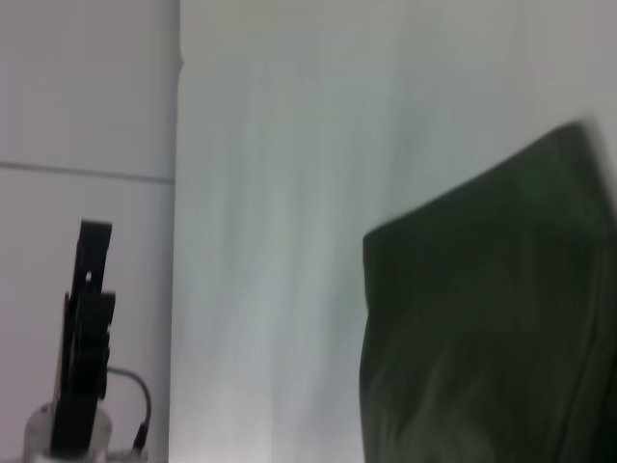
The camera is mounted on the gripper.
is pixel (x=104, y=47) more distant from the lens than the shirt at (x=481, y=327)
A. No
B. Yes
B
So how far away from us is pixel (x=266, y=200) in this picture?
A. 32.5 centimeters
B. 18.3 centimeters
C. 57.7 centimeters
C
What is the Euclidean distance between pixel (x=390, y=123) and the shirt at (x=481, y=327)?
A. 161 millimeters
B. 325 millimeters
A
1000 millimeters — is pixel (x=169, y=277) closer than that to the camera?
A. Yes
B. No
A
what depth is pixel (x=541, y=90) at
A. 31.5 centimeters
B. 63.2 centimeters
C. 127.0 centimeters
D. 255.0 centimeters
A
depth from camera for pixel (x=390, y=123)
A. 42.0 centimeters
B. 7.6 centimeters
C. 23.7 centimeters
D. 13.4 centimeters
A
